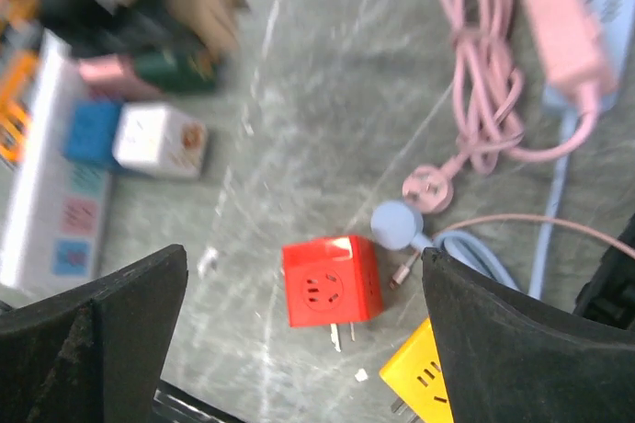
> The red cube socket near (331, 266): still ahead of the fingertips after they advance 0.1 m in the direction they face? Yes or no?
no
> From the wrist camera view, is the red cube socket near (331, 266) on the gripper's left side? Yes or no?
no
